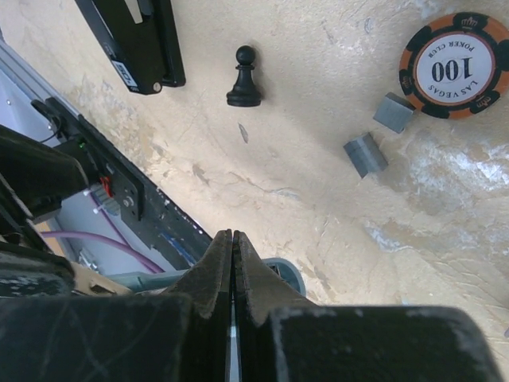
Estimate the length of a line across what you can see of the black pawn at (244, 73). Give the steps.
Real span ≈ 3.3 cm
Endpoints: (244, 45), (244, 107)
Apparent span = 107 − 45 = 62 px
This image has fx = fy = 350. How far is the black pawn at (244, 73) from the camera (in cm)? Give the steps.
Depth = focal length × real span ÷ apparent span = 350 × 3.3 ÷ 62 = 18.6 cm
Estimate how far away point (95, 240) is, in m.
0.652
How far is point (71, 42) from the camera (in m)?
0.348
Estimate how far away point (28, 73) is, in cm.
48.1
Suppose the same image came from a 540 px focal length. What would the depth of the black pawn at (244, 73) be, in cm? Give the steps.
Depth = focal length × real span ÷ apparent span = 540 × 3.3 ÷ 62 = 28.7 cm
